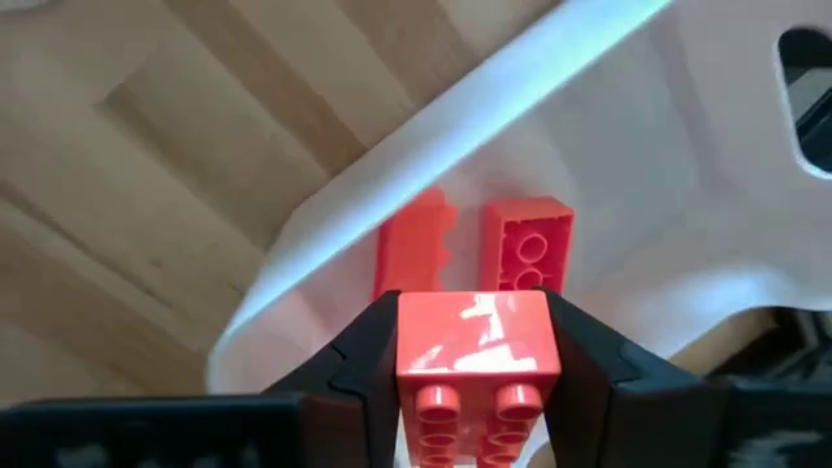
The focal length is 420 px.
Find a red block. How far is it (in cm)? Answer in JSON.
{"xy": [477, 362], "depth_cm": 8.0}
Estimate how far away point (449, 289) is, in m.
0.200
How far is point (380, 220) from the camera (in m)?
0.095
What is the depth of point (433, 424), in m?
0.089
